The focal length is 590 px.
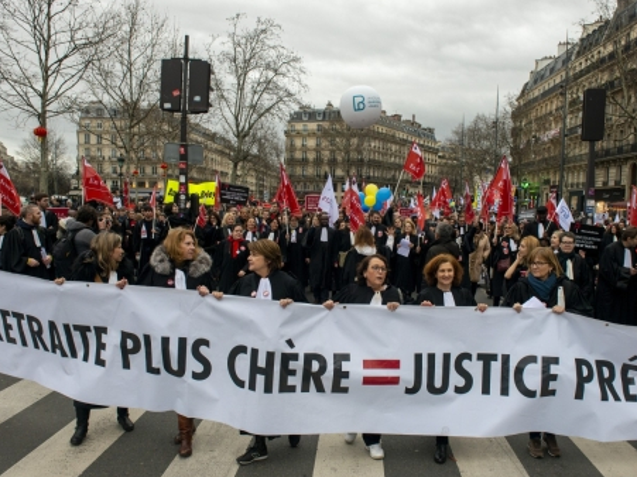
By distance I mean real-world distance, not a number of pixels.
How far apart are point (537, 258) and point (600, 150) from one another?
6037cm

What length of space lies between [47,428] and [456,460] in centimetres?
336

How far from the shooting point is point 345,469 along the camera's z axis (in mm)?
4160

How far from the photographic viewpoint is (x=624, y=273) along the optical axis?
722 cm

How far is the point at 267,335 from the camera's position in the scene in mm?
4242

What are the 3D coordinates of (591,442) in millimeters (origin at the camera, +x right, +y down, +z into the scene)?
(2227, 1667, 4661)

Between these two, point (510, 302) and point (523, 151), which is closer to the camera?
point (510, 302)

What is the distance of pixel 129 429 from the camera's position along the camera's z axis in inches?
194

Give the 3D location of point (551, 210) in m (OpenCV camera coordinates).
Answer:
(6.84, -0.81, 16.97)

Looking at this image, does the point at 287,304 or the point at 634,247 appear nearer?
the point at 287,304

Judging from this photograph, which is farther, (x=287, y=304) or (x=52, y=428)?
(x=52, y=428)

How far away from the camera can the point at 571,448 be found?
4548mm

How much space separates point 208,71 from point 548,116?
66979 mm

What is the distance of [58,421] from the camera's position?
16.8ft

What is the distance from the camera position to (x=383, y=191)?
19.7m

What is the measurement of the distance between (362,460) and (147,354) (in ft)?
5.88

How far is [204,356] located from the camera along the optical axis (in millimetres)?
4330

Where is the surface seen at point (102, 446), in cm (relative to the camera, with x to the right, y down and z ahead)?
(-167, 162, 458)

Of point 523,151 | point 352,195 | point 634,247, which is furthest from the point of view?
point 523,151

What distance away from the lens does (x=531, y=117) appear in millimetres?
78664

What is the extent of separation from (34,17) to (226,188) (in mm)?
13814

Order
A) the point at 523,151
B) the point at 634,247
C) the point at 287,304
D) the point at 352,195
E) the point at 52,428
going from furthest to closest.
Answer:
the point at 523,151
the point at 352,195
the point at 634,247
the point at 52,428
the point at 287,304

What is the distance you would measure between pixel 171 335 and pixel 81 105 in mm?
26188
